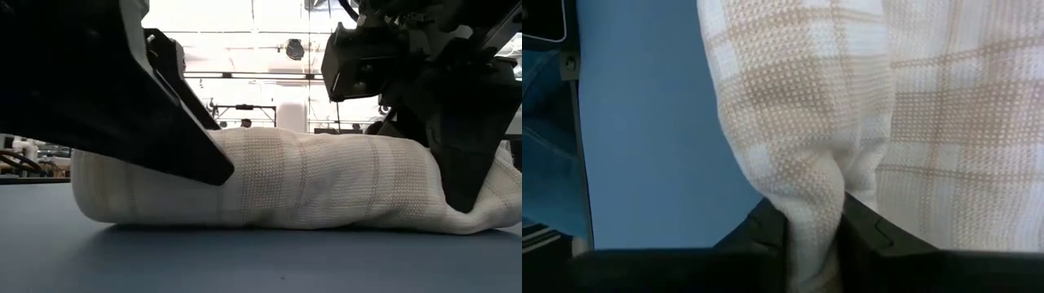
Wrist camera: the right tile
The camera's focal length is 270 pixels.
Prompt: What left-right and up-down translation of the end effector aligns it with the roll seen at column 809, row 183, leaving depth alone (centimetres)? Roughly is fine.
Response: 0 left, 2 up

